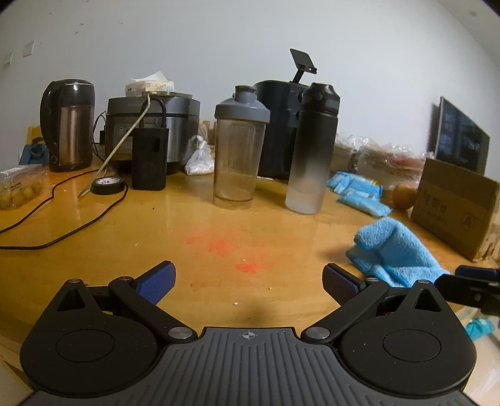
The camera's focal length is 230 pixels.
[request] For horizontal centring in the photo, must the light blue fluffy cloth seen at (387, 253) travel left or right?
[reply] left
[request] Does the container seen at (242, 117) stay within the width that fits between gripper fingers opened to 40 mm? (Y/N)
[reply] N
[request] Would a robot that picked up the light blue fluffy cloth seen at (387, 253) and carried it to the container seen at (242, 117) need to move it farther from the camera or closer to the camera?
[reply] farther
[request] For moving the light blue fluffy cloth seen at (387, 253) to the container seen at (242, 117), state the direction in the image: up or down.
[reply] up
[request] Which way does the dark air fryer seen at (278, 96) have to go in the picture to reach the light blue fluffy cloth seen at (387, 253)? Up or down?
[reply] down
